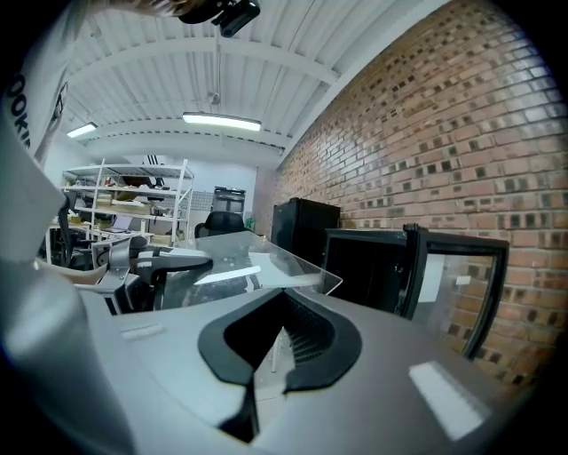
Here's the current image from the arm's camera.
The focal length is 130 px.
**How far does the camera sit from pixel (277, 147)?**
Roughly 2.77 metres from the viewpoint.

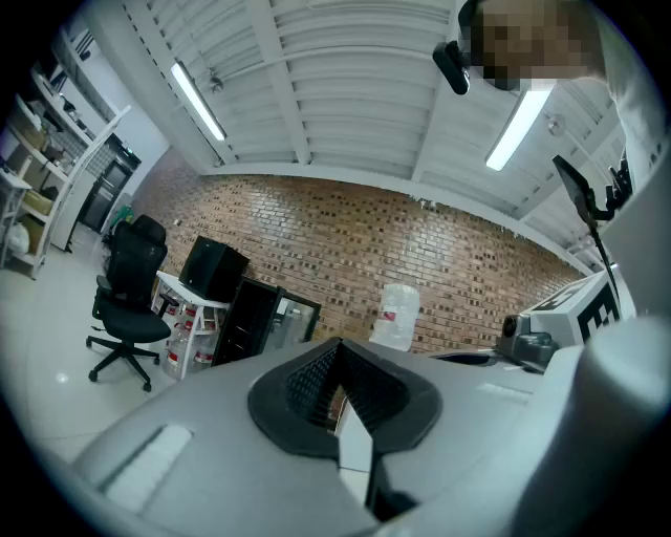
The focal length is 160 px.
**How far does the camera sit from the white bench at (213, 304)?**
Roughly 0.99 metres from the viewpoint.

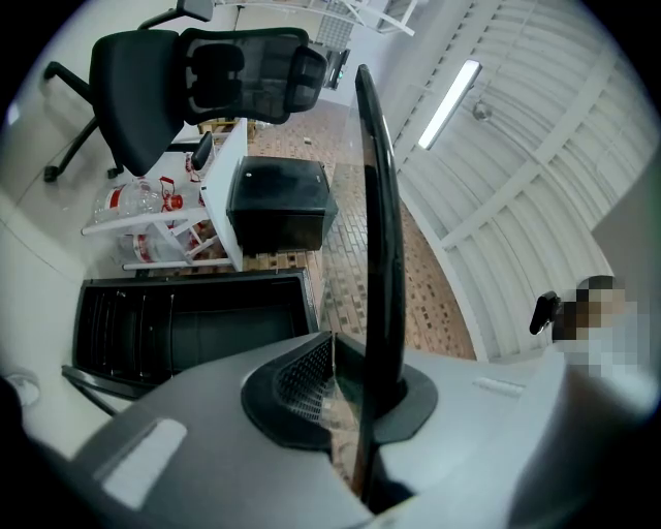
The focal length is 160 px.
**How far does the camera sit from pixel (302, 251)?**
Roughly 0.98 metres from the viewpoint.

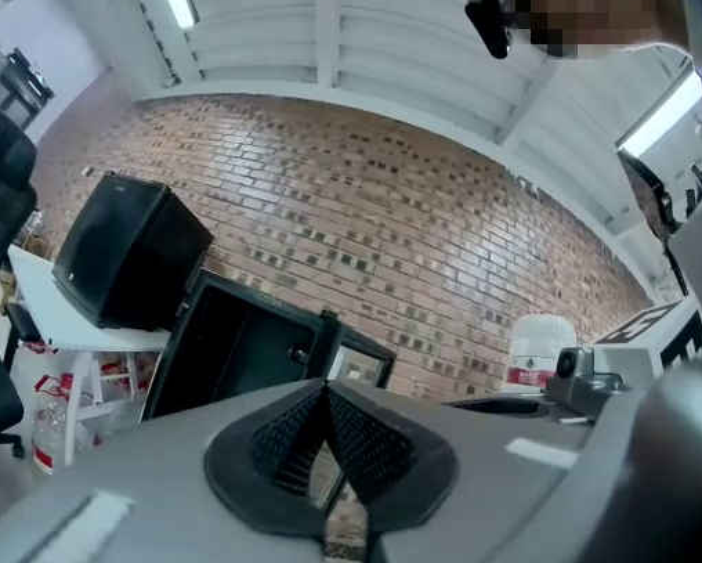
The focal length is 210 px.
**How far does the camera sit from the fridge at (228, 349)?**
Roughly 0.64 metres from the viewpoint.

